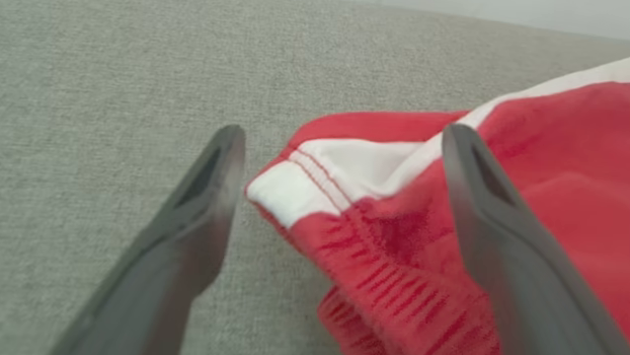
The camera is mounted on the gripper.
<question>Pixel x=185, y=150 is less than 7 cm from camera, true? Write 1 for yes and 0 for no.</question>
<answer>0</answer>
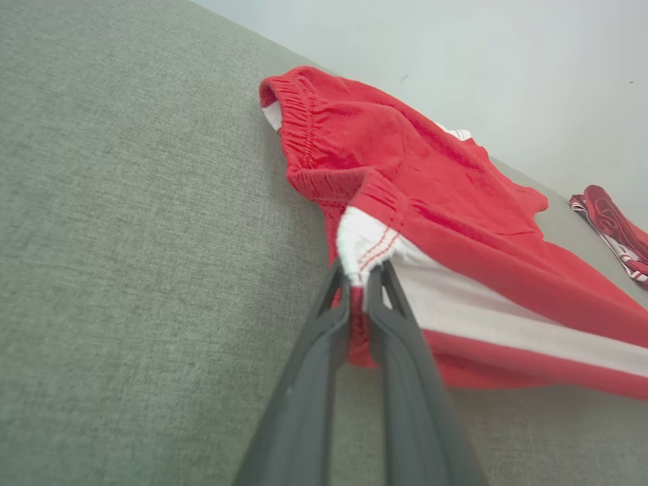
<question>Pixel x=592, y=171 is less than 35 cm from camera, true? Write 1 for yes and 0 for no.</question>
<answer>0</answer>
